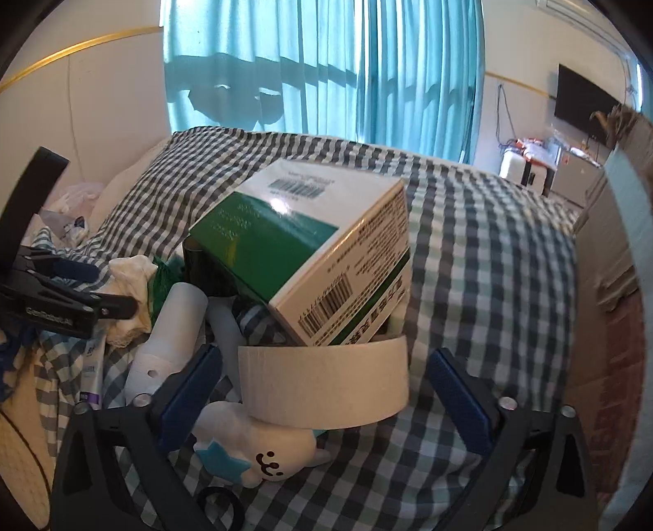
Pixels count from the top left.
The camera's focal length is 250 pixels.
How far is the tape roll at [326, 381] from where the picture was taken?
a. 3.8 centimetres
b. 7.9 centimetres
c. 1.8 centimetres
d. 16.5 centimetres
b. 7.9 centimetres
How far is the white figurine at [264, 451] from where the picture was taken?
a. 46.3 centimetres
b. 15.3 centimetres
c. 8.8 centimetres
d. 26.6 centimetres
c. 8.8 centimetres
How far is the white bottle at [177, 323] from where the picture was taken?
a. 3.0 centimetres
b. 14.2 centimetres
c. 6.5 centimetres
b. 14.2 centimetres
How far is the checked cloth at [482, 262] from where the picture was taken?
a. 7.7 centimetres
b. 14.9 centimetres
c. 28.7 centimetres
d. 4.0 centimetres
b. 14.9 centimetres
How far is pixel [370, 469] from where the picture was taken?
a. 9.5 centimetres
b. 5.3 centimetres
a. 9.5 centimetres
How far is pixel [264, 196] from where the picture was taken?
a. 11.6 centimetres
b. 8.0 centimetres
a. 11.6 centimetres
